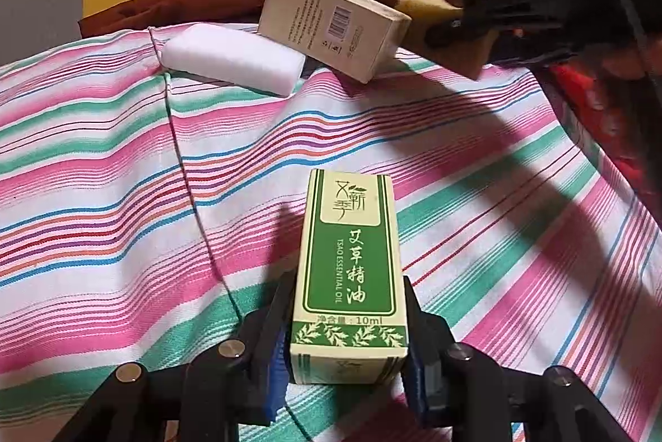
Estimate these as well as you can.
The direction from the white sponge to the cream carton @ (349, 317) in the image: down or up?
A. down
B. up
A. down
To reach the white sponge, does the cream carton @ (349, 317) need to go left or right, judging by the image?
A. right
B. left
B. left
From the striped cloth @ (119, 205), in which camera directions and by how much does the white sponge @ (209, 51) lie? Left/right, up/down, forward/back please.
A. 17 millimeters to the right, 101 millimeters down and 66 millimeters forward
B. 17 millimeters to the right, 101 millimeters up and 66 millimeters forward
B. 17 millimeters to the right, 101 millimeters up and 66 millimeters forward
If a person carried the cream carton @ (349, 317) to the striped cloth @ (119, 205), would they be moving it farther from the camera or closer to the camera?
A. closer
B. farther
B. farther
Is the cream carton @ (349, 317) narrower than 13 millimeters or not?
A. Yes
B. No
B. No
